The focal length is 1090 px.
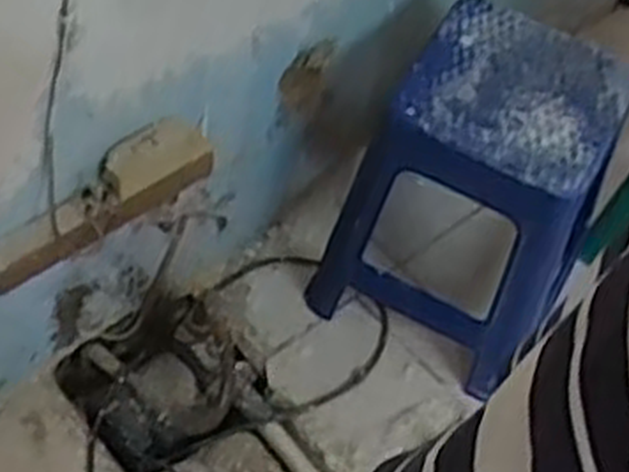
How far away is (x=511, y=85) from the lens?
4.673 feet

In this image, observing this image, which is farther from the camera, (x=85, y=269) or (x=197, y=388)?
(x=197, y=388)

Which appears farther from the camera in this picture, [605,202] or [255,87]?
[605,202]

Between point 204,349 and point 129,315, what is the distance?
0.133 meters

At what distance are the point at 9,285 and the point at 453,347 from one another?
669 millimetres

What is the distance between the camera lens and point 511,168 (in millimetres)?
1358

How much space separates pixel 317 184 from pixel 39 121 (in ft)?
1.860

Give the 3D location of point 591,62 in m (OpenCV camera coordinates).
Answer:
(0.365, -0.228, 1.471)

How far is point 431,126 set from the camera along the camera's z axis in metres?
1.356

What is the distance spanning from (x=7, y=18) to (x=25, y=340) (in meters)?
0.545

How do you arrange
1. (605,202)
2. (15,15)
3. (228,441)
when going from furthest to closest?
(605,202)
(228,441)
(15,15)

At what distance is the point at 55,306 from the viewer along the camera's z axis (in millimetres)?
1474

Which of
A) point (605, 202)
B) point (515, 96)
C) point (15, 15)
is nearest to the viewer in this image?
point (15, 15)

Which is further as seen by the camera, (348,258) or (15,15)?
(348,258)

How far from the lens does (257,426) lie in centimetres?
160.1

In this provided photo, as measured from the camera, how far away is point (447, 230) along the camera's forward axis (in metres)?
1.730

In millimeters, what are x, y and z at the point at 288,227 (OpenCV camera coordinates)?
(-41, -14, 1734)

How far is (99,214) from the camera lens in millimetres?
1333

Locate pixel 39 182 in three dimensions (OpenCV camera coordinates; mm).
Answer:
(-318, -61, 1251)

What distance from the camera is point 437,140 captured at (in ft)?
4.442

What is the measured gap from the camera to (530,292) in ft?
4.879

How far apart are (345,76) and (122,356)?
0.525m

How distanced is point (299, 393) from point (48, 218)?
527 millimetres
